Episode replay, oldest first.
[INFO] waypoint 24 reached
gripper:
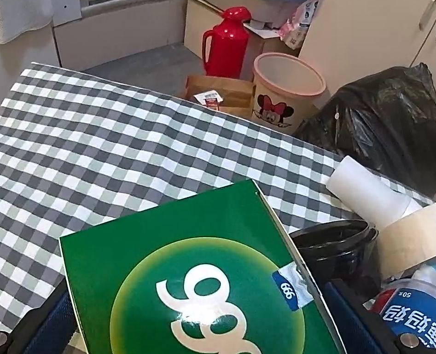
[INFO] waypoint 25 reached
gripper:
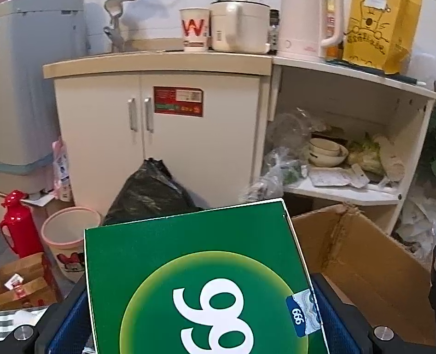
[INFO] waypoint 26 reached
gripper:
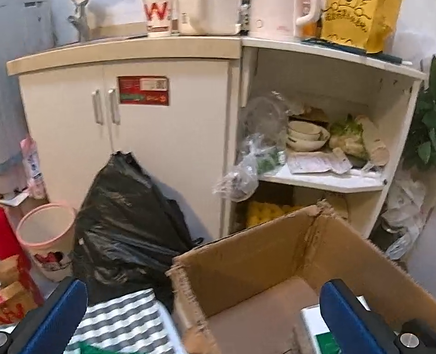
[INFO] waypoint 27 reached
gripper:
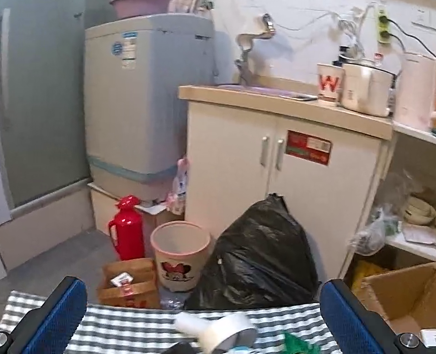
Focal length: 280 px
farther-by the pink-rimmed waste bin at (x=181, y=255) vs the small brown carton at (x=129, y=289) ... 20.3 cm.
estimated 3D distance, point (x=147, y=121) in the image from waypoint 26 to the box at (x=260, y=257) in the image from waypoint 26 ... 51.5 cm.
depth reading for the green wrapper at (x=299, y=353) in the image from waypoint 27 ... 33.0 cm.
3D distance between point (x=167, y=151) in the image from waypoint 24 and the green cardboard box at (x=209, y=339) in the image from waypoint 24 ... 15.0 cm.
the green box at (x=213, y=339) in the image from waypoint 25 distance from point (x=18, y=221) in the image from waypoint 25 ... 106.2 cm.
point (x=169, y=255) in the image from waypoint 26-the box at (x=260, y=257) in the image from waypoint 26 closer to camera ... The box at (x=260, y=257) in the image from waypoint 26.
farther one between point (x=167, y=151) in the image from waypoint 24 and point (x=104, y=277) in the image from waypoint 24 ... Point (x=167, y=151) in the image from waypoint 24.
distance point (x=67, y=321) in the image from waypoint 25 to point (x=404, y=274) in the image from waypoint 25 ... 40.1 cm.
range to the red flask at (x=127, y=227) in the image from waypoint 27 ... 107.1 cm.
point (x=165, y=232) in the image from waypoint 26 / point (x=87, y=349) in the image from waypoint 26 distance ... 49.8 cm.
